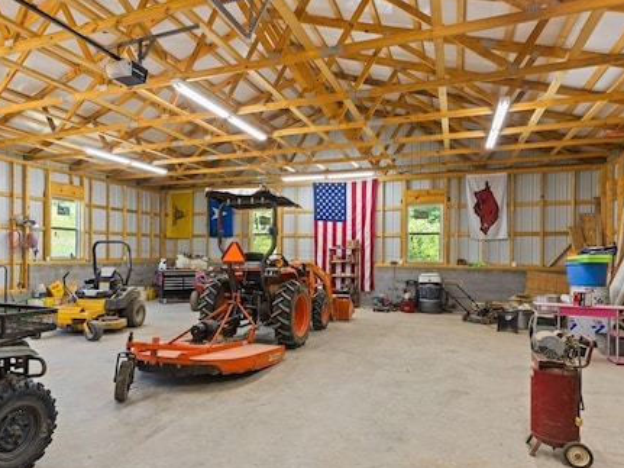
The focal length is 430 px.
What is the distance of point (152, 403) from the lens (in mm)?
3964

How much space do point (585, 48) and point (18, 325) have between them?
7.38m

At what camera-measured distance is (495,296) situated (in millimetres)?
11686

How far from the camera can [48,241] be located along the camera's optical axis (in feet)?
36.1

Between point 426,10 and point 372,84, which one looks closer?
point 426,10

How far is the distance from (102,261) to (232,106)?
769 cm

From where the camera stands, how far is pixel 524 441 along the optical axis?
3357 mm

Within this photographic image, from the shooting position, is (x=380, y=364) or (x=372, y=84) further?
(x=372, y=84)

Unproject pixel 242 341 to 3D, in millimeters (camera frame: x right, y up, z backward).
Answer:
(-930, -1415, -5504)

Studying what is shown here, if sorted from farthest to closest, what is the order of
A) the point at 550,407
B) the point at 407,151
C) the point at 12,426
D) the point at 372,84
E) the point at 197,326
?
the point at 407,151
the point at 372,84
the point at 197,326
the point at 550,407
the point at 12,426

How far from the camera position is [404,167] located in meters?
12.7

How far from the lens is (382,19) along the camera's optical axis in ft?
21.8

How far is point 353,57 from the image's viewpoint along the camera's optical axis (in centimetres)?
690

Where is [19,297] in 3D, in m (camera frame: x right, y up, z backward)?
(-7.33, -1.59, -10.09)

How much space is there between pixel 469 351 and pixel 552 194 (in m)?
6.82

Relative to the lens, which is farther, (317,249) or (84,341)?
(317,249)

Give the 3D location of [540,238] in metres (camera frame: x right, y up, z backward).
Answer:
(5.93, -0.14, -11.62)

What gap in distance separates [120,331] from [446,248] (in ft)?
28.9

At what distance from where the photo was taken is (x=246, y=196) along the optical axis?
6.29 m

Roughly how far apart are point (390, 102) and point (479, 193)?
3656 millimetres

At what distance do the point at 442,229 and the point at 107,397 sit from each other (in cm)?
1029

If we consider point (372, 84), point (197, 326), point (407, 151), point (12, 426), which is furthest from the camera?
point (407, 151)

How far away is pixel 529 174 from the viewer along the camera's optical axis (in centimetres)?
1184
